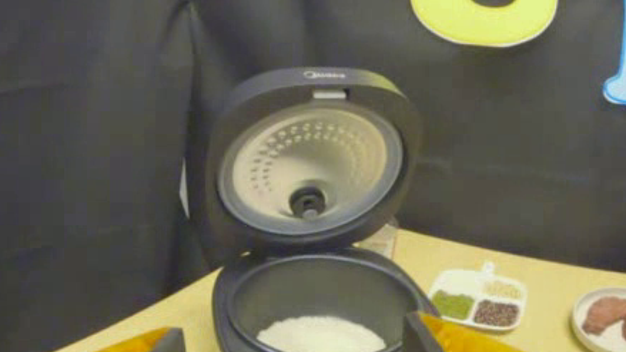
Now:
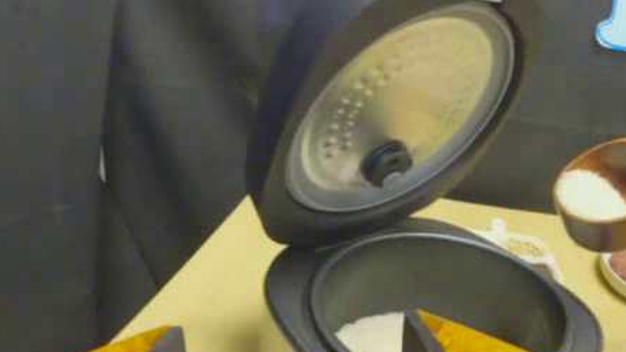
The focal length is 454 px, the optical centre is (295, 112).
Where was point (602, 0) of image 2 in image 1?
[609, 56]
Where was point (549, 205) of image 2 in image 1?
[554, 255]
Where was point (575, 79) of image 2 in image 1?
[583, 135]
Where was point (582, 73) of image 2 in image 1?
[590, 130]
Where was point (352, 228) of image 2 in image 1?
[292, 248]
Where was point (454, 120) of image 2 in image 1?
[366, 176]
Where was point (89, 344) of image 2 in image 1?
hidden
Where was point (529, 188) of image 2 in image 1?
[537, 238]
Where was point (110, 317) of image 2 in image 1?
hidden
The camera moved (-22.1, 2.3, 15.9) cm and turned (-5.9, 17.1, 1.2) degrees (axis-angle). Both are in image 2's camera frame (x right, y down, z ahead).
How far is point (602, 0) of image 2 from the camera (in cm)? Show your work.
In image 1: (609, 56)
Lens distortion: too large to triangulate
Estimated depth ≈ 69.7 cm
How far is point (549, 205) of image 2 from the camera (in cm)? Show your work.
In image 1: (554, 255)
Lens distortion: too large to triangulate
Estimated depth ≈ 83.5 cm
